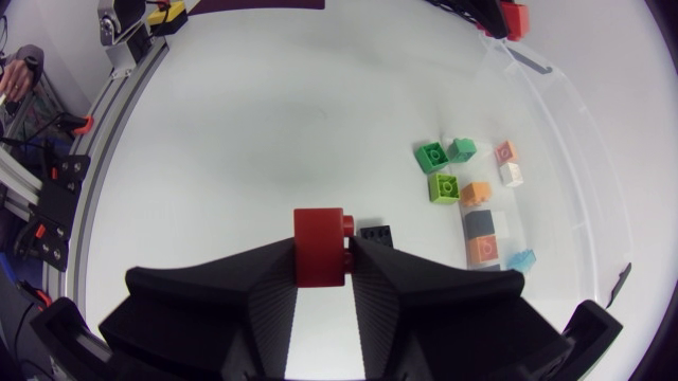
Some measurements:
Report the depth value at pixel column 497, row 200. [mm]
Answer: 203 millimetres
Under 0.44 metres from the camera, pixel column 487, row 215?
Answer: yes
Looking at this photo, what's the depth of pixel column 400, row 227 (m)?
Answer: 0.259 metres
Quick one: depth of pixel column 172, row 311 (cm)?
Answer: 3.6 centimetres
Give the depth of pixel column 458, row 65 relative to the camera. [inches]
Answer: 17.1 inches
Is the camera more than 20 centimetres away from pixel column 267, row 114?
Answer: yes
